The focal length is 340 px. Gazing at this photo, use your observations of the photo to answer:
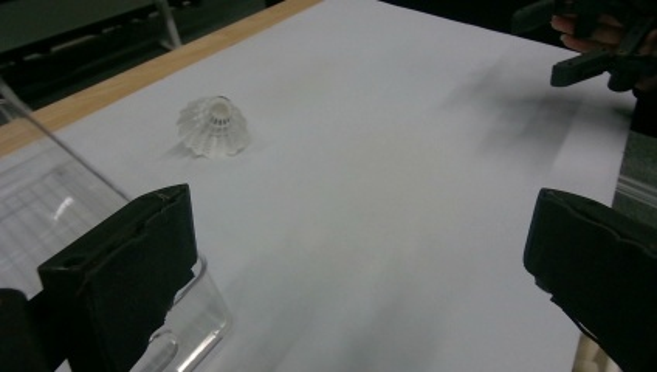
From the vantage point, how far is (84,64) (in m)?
1.518

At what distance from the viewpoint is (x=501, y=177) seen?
31.8 centimetres

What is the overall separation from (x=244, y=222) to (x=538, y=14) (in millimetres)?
352

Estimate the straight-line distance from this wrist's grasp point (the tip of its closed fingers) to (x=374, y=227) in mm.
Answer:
172

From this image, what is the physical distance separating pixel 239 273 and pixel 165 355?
69mm

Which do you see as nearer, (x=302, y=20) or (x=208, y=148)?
(x=208, y=148)

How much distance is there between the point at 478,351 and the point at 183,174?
0.928 ft

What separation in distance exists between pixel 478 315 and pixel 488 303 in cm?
1.4

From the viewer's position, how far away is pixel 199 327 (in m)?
0.224

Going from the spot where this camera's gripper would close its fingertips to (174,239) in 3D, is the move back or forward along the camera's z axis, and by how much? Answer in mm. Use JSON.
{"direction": "back", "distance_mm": 35}

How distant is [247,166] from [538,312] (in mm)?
267

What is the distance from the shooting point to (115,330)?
0.061 metres

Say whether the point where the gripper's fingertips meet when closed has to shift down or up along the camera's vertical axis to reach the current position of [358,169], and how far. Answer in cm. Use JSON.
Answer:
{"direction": "up", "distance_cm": 2.3}

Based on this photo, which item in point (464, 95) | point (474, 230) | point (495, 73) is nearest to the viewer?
point (474, 230)

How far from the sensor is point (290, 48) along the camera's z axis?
1.596ft

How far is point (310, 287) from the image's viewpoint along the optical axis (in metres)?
0.245

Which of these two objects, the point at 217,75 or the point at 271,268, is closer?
the point at 271,268

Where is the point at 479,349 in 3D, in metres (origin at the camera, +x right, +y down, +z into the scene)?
(0.098, 0.106, 0.217)

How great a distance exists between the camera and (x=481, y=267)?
0.256 meters

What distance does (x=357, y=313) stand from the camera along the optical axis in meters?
0.232

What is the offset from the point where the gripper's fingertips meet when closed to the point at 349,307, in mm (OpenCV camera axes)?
(5, 77, 121)

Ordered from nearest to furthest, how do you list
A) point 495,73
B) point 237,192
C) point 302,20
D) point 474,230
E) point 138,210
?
point 138,210 → point 474,230 → point 237,192 → point 495,73 → point 302,20

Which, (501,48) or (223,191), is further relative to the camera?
(501,48)

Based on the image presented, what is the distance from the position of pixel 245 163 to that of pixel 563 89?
0.397m

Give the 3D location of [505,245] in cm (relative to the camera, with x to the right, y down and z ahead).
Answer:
(14.2, 4.8, 26.9)

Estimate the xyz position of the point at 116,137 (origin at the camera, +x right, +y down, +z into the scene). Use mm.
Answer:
(-225, -52, 356)

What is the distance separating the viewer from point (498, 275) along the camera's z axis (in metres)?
0.252
